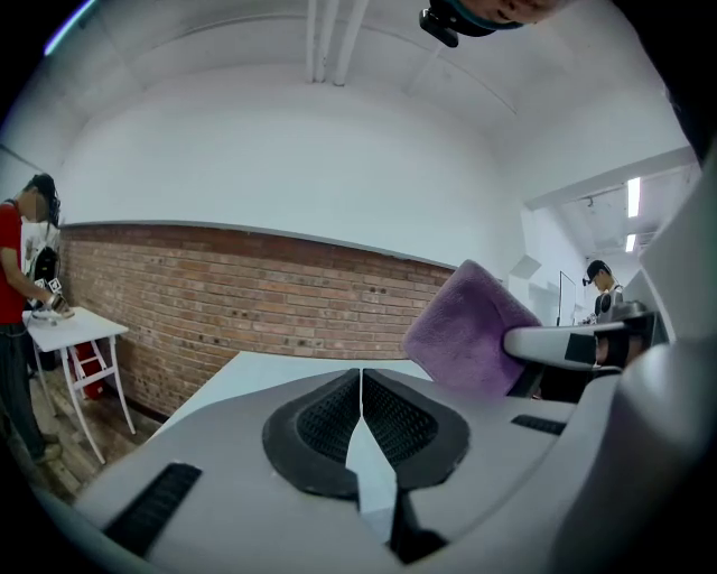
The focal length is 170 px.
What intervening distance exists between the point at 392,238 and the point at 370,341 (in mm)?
625

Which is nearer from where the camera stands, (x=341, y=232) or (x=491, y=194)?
(x=341, y=232)

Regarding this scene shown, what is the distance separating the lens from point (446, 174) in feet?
3.430

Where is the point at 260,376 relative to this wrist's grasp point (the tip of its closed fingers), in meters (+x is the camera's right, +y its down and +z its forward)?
(-0.420, 0.329, 0.492)

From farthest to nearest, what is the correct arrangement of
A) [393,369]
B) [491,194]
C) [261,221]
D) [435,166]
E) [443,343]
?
[491,194] > [435,166] > [393,369] > [261,221] > [443,343]

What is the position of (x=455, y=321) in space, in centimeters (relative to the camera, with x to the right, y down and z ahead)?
(9.6, 3.5, 15.2)

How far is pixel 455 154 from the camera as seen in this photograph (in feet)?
3.565

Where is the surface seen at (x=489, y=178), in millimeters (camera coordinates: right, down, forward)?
(1219, -998, 1190)

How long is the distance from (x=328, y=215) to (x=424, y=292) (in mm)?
789

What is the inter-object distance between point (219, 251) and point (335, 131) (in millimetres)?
1003

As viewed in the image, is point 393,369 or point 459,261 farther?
point 459,261

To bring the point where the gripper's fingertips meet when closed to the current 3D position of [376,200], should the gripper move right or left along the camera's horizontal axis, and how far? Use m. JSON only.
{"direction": "right", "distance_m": 0.096}

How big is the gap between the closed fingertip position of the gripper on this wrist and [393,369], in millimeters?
902

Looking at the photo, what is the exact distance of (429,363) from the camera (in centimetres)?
15.8

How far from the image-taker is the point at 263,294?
0.852 m

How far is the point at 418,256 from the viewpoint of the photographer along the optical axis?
3.146 feet

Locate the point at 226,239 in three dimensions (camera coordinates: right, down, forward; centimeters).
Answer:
(-74.5, -26.1, 79.9)

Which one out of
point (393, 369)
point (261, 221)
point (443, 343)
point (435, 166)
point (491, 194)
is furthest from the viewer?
point (491, 194)

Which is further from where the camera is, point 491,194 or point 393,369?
point 491,194

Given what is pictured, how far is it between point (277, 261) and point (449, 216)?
1141mm

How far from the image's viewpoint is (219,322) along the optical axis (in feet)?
2.527

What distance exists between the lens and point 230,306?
0.795m

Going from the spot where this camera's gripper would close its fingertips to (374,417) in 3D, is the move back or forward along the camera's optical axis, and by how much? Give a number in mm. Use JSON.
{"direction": "back", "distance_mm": 20}

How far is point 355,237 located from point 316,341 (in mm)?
615

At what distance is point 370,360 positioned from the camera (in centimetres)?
98.4

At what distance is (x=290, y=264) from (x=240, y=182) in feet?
1.732

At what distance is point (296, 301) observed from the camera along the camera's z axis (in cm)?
90.0
